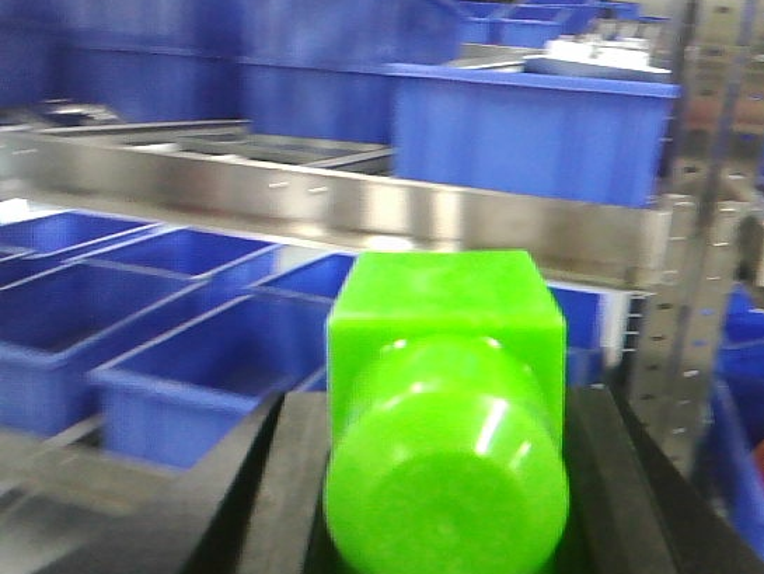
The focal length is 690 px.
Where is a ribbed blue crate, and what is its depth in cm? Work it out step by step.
Pixel: (512, 132)
Opposite edges: (395, 125), (661, 146)
Size in the image = √((661 - 395)² + (146 - 125)²) = 267 px
True size ≈ 33.0 cm
Depth = focal length × true size / size in the image = 690 × 33.0 / 267 = 85.3 cm
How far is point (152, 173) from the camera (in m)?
0.984
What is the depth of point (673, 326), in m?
0.993
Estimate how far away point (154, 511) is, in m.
0.081
